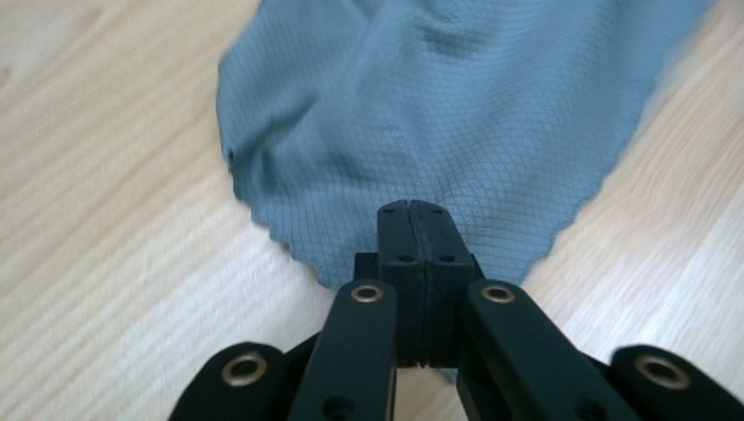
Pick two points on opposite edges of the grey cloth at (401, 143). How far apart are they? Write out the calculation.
Real size: about 15.3 cm
Endpoints: (223, 143), (625, 143)
Size in the image = 625 - 223 = 402 px
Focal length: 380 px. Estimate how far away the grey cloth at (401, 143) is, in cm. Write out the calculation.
Distance from the camera = focal length * real size / size in the image = 380 * 15.3 / 402 = 14.5 cm
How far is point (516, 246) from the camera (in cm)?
11.1
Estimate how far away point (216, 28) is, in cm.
18.1
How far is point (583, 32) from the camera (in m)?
0.15
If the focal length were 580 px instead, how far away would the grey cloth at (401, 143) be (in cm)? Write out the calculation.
Distance from the camera = focal length * real size / size in the image = 580 * 15.3 / 402 = 22.1 cm
